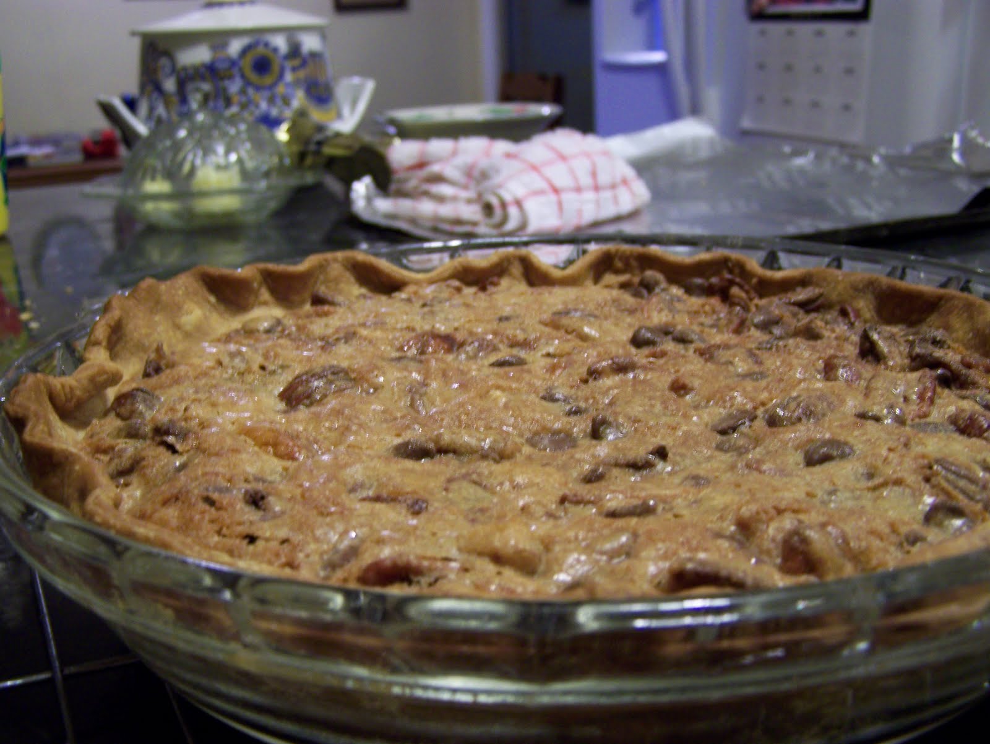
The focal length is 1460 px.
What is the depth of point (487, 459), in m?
0.376
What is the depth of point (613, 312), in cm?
46.2
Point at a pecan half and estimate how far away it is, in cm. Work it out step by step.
Pixel: (316, 385)
Endpoints: (278, 398), (349, 374)
Apparent size = sqrt((349 - 278)^2 + (398 - 374)^2) = 75 px
Real size: about 2.1 cm
Distance = focal length * real size / apparent size = 1460 * 2.1 / 75 = 40.9 cm
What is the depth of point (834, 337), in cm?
44.1
